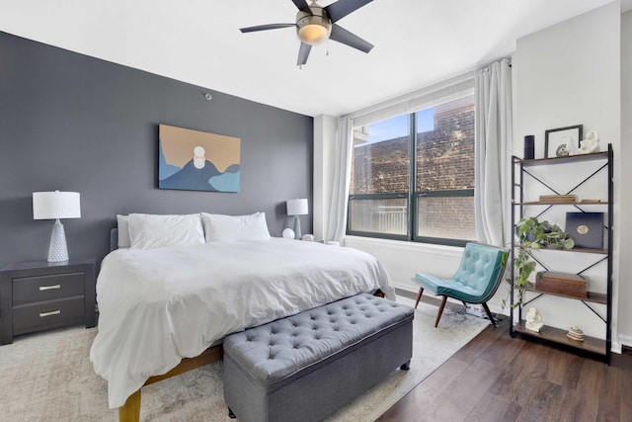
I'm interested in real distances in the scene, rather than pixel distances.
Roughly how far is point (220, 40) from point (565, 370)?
394cm

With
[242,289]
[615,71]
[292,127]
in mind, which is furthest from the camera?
[292,127]

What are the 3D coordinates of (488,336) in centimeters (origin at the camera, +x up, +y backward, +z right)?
(-112, -248, 154)

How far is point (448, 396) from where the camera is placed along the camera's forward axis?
5.58 feet

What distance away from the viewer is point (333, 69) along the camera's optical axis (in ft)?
10.6

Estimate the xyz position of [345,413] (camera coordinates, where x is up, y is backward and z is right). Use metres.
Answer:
(-1.15, -1.57, 0.17)

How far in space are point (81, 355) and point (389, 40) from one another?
3754 mm

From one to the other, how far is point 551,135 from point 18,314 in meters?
4.84

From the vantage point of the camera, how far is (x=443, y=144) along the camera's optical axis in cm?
368

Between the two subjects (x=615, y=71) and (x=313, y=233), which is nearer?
(x=615, y=71)

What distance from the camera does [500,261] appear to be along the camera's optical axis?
101 inches

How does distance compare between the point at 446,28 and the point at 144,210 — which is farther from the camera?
the point at 144,210

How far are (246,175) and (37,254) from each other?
2431mm

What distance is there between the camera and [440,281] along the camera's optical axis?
286 centimetres

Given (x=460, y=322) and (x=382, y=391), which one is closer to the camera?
(x=382, y=391)

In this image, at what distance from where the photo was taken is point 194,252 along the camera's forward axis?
257cm

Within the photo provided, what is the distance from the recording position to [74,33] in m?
2.59

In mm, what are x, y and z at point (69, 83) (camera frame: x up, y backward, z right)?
(1327, -2883, -2567)

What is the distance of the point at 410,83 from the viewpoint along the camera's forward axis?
11.7ft

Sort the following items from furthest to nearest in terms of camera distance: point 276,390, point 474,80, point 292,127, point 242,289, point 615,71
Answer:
1. point 292,127
2. point 474,80
3. point 615,71
4. point 242,289
5. point 276,390

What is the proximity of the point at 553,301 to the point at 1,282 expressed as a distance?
4.71 metres

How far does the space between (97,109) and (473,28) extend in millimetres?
3878

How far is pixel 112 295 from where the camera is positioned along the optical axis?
1779 millimetres
